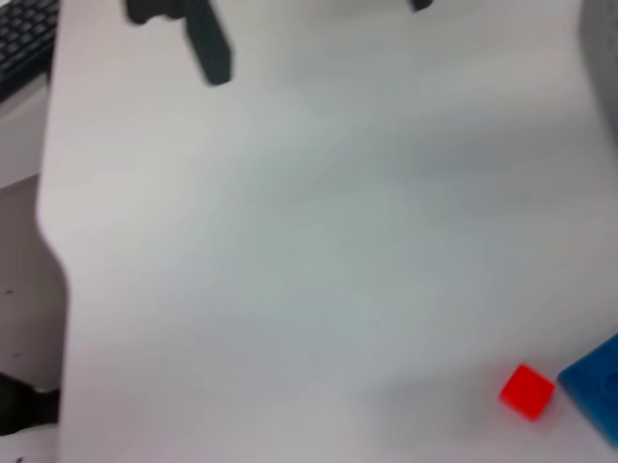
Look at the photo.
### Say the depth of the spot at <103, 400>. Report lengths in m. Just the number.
0.269

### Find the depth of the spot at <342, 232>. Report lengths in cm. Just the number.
28.6

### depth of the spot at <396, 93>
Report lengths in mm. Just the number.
318

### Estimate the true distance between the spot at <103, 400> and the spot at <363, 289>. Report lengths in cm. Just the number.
12.9

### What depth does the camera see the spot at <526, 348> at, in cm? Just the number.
24.4

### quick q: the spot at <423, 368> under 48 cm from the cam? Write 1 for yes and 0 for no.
1

